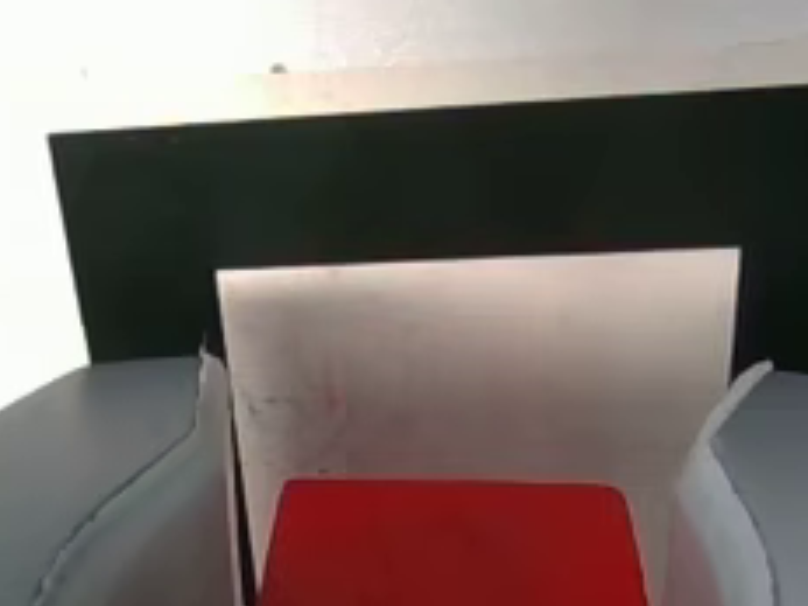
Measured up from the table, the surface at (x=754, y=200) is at 0.0 cm.
